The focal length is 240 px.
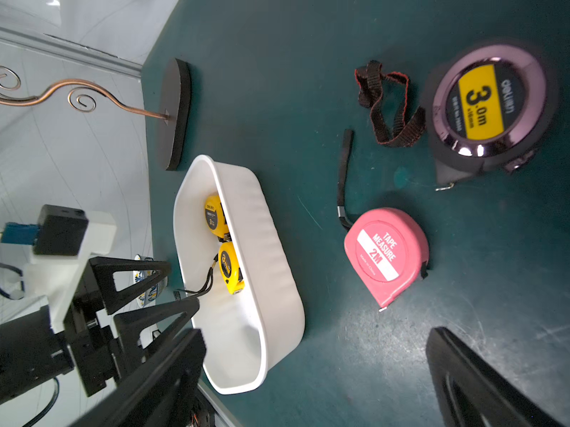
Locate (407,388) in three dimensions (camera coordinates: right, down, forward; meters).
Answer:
(0.097, 0.128, 0.181)

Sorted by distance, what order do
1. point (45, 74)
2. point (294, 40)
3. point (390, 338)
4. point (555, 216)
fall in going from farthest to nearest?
point (45, 74), point (294, 40), point (390, 338), point (555, 216)

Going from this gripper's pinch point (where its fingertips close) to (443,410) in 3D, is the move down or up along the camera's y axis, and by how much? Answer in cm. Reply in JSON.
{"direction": "down", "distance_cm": 1.7}

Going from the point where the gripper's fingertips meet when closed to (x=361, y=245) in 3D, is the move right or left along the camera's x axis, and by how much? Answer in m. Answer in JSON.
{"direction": "right", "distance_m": 0.052}

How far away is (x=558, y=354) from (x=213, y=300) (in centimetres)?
35.1

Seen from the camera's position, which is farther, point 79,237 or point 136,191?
point 136,191

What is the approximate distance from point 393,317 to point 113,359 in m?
0.250

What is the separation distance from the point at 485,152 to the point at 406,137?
61 mm

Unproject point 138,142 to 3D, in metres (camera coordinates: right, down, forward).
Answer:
(-0.429, -0.197, 0.752)

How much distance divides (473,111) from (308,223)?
16.8 cm

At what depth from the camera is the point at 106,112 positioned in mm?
706

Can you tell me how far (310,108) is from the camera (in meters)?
0.249

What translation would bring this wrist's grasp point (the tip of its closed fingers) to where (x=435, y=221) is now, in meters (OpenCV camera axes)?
(0.098, -0.044, 0.067)

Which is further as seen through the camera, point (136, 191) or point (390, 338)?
point (136, 191)

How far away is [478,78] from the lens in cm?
11.3

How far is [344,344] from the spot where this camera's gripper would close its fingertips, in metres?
0.153

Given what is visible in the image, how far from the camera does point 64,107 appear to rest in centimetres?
65.7

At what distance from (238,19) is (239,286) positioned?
0.354 meters

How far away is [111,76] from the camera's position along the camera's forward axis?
2.316ft

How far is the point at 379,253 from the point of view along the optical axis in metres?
0.175

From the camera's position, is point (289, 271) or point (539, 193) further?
point (289, 271)

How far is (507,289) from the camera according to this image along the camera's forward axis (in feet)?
0.436

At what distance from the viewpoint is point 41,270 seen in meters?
0.217

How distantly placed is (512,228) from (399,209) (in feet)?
0.226

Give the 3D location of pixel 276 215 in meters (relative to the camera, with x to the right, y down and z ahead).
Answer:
(-0.008, 0.002, 0.294)

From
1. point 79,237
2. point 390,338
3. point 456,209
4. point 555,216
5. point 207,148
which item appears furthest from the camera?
point 207,148

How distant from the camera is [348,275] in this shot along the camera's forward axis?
219 millimetres
